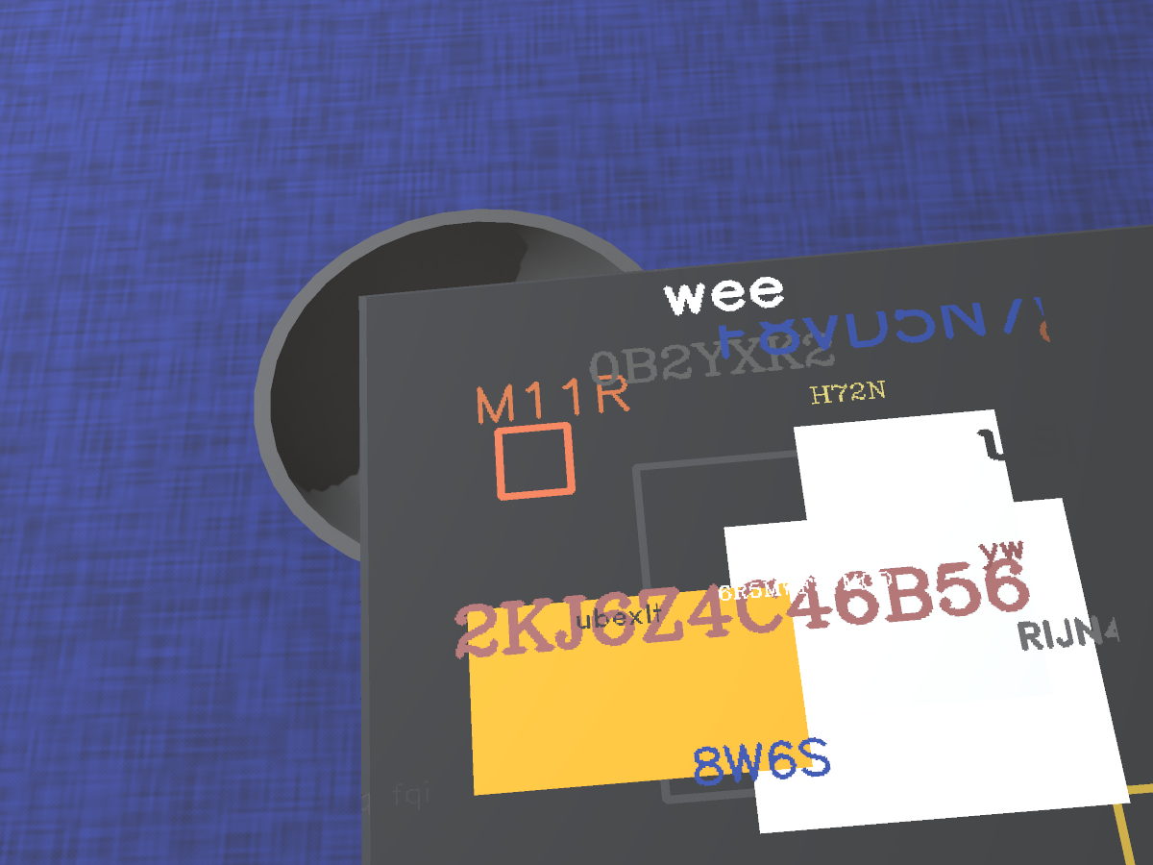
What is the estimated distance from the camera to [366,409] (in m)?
0.163

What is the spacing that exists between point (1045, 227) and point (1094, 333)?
0.213m

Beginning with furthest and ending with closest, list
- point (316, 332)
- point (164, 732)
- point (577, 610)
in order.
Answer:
point (316, 332), point (164, 732), point (577, 610)

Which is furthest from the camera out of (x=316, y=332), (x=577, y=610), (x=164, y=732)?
(x=316, y=332)

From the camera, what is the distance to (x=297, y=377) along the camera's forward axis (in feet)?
1.126

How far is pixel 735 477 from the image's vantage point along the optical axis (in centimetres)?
15.7

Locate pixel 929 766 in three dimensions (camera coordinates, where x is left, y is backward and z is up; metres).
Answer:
(-0.027, -0.143, -0.026)

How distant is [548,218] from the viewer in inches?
13.83

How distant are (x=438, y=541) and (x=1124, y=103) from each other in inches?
10.56

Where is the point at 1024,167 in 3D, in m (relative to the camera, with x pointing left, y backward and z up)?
(-0.090, -0.374, 0.053)

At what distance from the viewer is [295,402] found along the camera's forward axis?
0.341 m

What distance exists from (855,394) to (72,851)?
0.203 m

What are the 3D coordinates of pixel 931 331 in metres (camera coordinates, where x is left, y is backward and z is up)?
(-0.031, -0.163, 0.009)

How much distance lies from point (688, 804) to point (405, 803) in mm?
22

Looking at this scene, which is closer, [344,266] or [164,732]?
[164,732]

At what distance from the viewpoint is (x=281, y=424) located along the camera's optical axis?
1.100ft

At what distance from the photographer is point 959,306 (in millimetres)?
164

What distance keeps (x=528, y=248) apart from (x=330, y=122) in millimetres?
65

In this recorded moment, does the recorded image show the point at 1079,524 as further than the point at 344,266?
No

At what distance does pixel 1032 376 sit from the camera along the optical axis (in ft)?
0.525

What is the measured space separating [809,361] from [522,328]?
0.026 m

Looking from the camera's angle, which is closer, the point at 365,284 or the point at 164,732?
the point at 164,732

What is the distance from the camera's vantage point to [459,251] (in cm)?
35.5
